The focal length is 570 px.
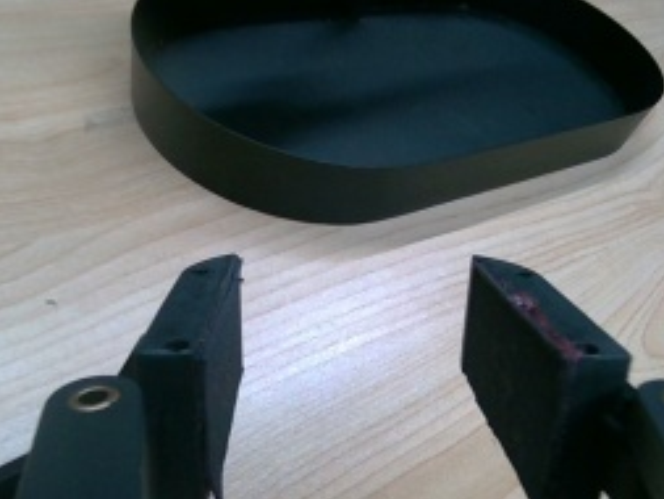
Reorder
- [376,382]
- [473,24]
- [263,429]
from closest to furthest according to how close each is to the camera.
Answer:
1. [263,429]
2. [376,382]
3. [473,24]

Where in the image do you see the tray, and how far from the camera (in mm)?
(269, 174), 201 mm

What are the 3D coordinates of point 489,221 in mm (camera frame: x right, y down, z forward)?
(67, -12, 249)

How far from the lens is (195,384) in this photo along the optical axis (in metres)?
0.072

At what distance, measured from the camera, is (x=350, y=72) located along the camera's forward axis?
296 mm

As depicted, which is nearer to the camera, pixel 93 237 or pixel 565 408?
pixel 565 408

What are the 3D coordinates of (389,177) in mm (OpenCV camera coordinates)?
(21, -26, 210)

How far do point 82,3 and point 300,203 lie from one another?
0.167 meters

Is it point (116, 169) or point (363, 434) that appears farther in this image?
point (116, 169)

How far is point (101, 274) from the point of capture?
17.8 cm

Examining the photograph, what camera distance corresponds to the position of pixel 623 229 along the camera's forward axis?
0.891 ft

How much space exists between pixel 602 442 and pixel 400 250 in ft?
0.496

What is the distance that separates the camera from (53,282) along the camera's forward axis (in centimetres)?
17.2

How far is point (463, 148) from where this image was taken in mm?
278

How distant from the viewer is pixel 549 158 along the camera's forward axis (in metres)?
0.271

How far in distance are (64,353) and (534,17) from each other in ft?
1.175

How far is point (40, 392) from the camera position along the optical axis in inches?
5.84

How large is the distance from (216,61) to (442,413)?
0.190 metres
